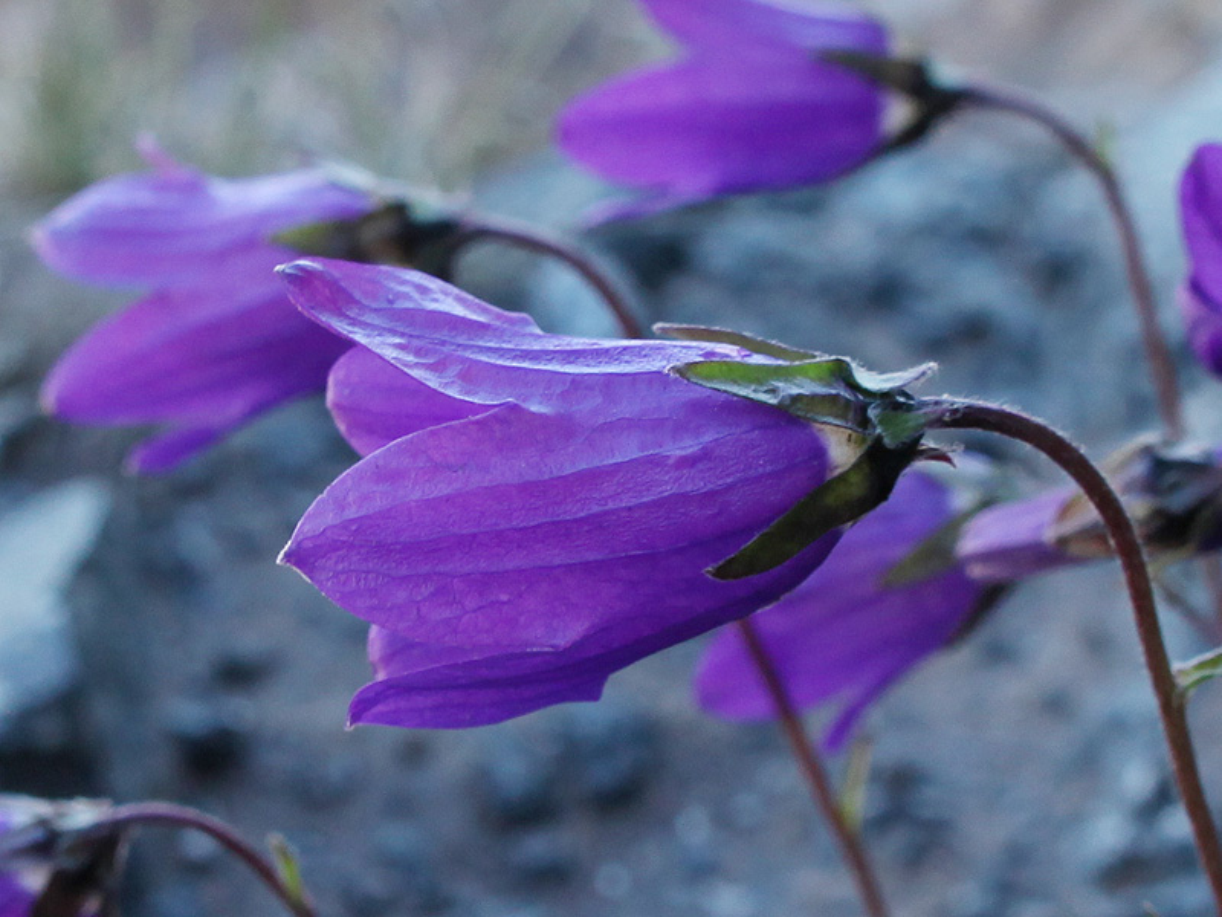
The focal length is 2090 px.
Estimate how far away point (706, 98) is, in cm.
14.8
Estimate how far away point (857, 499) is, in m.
0.10
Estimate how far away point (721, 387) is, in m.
0.10
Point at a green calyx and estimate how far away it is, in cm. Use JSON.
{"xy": [837, 414], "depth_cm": 10.4}
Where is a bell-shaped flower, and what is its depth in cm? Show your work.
Position in the image: (533, 499)
Edges: (355, 466), (822, 554)
Span in the image = sqrt((822 - 355)^2 + (554 - 466)^2) = 475 px
Real span ≈ 2.3 cm
Distance from the camera = focal length * real span / span in the image = 2090 * 2.3 / 475 = 10.1 cm
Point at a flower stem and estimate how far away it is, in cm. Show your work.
Position in the image: (1125, 230)
Edges: (1005, 92), (1183, 437)
Span in the image = sqrt((1183 - 1005)^2 + (437 - 92)^2) = 388 px
Real span ≈ 2.8 cm
Distance from the camera = focal length * real span / span in the image = 2090 * 2.8 / 388 = 15.1 cm
